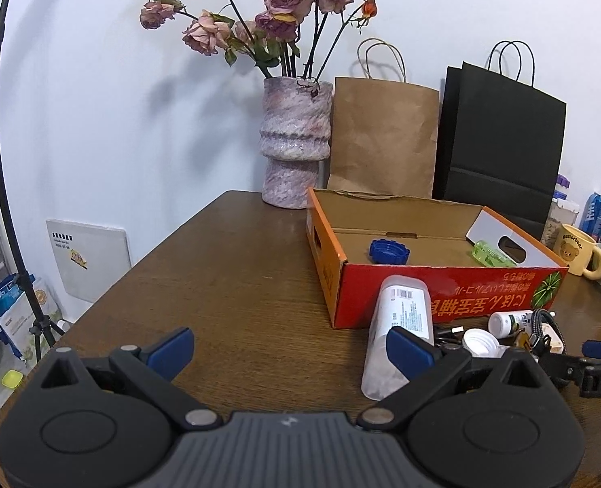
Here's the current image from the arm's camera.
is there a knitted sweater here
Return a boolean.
False

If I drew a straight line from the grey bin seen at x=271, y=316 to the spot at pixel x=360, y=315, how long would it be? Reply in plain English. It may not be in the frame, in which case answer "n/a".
n/a

Which one is less deep in the scene, the blue lid or the spot at pixel x=102, y=63? Reply in plain English. It may not be in the frame, in which case answer "n/a".
Looks like the blue lid.

Pick the nearer of the black bag and the spot at pixel x=235, y=358. Reply in plain English. It may not be in the frame, in which case answer "n/a".
Should be the spot at pixel x=235, y=358.

How far does the camera sit from the small white bottle? Reply in plain English. It may not be in the frame, in which case answer "n/a".
Around 246 mm.

